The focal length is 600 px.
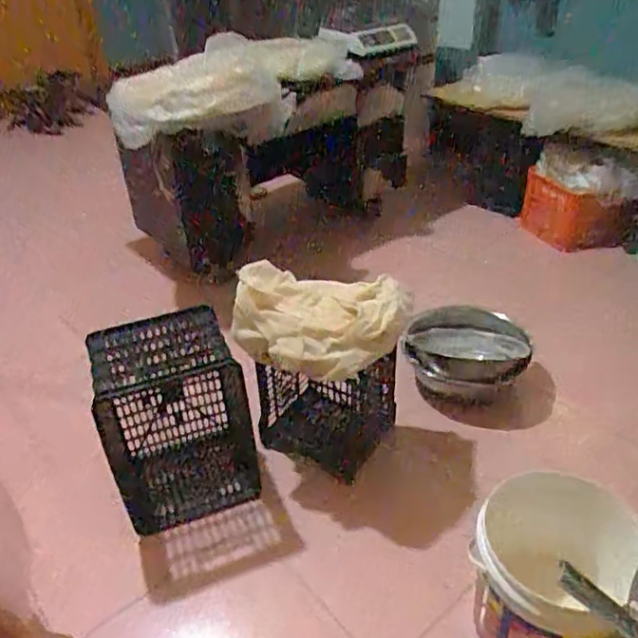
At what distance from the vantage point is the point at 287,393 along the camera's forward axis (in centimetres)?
189.0

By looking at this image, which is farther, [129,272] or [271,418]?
[271,418]

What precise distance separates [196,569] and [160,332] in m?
0.63

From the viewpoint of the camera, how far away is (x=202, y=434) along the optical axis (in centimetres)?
175.4

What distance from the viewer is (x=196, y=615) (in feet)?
4.90

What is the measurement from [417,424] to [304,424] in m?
0.35

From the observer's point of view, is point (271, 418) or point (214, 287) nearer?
point (214, 287)

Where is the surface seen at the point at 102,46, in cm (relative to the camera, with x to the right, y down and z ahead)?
(-27.4, -34.4, 75.2)

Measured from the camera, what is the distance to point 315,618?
1.48 m

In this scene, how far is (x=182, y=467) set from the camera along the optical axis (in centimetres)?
171.5

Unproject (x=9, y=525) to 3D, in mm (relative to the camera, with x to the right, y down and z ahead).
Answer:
(-675, 451, 1300)

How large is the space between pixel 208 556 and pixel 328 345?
0.67m

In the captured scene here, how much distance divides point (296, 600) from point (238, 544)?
211 millimetres

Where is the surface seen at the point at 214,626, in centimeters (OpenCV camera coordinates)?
(-26.0, 76.2, 147.8)

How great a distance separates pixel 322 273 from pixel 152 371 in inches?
20.78

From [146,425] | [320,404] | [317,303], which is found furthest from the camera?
[320,404]

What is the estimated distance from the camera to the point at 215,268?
1.49 metres

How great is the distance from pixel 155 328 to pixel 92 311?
16.9 centimetres

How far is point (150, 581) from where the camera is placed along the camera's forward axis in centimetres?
153.7

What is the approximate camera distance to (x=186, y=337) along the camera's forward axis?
5.108ft

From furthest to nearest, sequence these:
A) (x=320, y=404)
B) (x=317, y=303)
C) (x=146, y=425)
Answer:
1. (x=320, y=404)
2. (x=146, y=425)
3. (x=317, y=303)

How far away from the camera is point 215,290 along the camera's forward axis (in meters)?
1.50

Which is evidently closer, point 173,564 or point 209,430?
point 173,564
